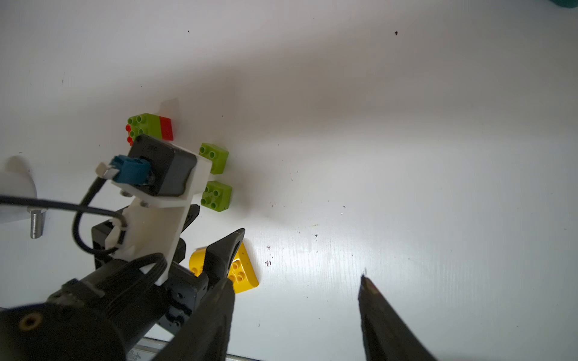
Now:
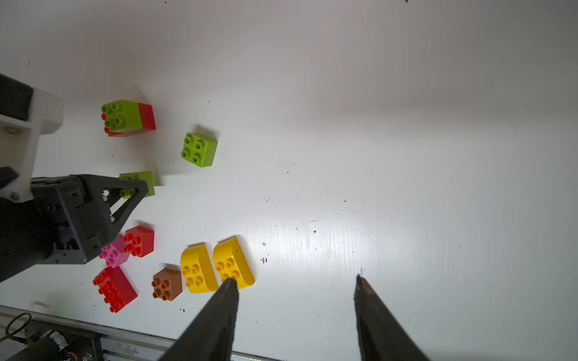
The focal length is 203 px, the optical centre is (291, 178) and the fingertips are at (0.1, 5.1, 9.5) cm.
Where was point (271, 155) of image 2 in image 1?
[277, 163]
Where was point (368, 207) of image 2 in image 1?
[365, 212]
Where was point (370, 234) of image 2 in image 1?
[368, 238]
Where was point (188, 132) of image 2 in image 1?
[203, 142]
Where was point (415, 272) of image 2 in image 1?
[410, 275]
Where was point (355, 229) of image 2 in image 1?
[354, 233]
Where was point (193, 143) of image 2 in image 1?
[207, 152]
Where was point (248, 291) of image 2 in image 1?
[252, 293]
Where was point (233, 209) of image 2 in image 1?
[240, 214]
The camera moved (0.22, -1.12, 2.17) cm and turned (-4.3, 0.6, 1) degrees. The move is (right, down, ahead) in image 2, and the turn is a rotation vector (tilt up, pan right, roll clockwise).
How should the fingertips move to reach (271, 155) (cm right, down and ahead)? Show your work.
In image 1: (277, 163)
Lens distortion: small
Corrected for the turn = (277, 163) rotated by (4.3, -0.6, -1) degrees = (274, 148)
Parallax in y = 148 - 155 = -7 px, too small to triangulate
Depth by eye ≈ 23.9 cm
Right of the camera ≈ -2.3 cm
Down from the camera ≈ -2.5 cm
From the fingertips = (right, down, depth) - fingertips = (-2.3, -2.5, 23.9) - (0.1, 5.1, 9.5) = (-2.4, -7.6, 14.4) cm
Between the fingers? no
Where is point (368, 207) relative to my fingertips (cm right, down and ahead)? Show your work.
In image 1: (365, 212)
Lens distortion: small
Corrected for the turn = (365, 212) rotated by (4.3, -0.6, -1) degrees = (362, 195)
Parallax in y = 195 - 207 = -12 px
Pixels from centre = 195 - 178 = 17 px
Depth = (focal length · move down - pixels from centre · move ahead) / parallax = (203 · (-1.12) - 17 · 2.17) / (-12) = (-227.36 - 36.89) / (-12) = -264.25 / (-12) = 22.0 cm
Right of the camera = (x - centre x) · depth / focal length = (368 - 291) · 22.0 / 203 = 8.3 cm
Down from the camera = (y - centre y) · depth / focal length = (207 - 178) · 22.0 / 203 = 3.1 cm
From the fingertips = (right, down, depth) - fingertips = (8.3, 3.1, 22.0) - (0.1, 5.1, 9.5) = (8.2, -2.0, 12.5) cm
Between the fingers? no
